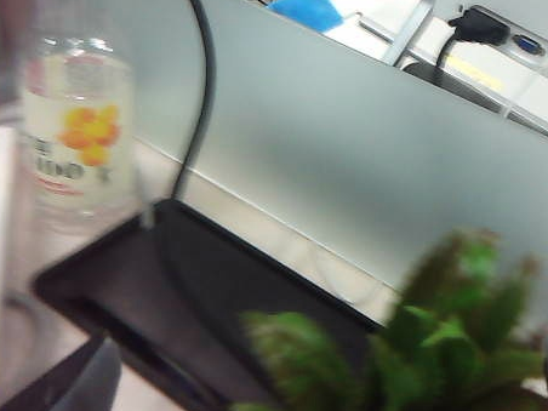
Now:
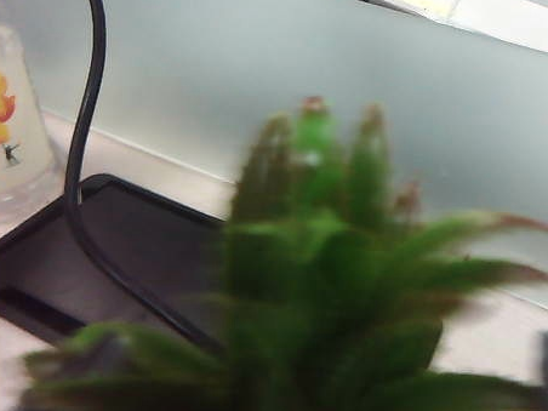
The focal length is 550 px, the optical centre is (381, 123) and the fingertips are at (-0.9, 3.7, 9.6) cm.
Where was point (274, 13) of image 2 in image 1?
[360, 85]
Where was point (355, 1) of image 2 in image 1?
[433, 86]
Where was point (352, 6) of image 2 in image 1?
[430, 91]
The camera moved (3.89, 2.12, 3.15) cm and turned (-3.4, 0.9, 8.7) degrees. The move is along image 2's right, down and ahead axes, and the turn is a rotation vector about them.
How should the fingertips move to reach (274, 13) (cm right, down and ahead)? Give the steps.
Same point in image 1: (360, 85)
Lens distortion: small
Without the rotation = (360, 85) rotated by (3.4, -0.9, -8.7) degrees = (343, 56)
Parallax in x = 343 - 274 = 69 px
Pixels from centre = 343 - 381 = -38 px
Depth = (focal length * move right - pixels from centre * move ahead) / parallax = (550 * 3.89 - (-38) * 3.15) / 69 = (2139.5 - (-119.7)) / 69 = 2259.2 / 69 = 32.7 cm
Right of the camera = (x - centre x) * depth / focal length = (274 - 381) * 32.7 / 550 = -6.4 cm
Down from the camera = (y - centre y) * depth / focal length = (13 - 123) * 32.7 / 550 = -6.5 cm
Offset = (right, down, depth) - fingertips = (-6.4, -6.5, 32.7) - (-0.9, 3.7, 9.6) = (-5.5, -10.2, 23.1) cm
Between the fingers? no
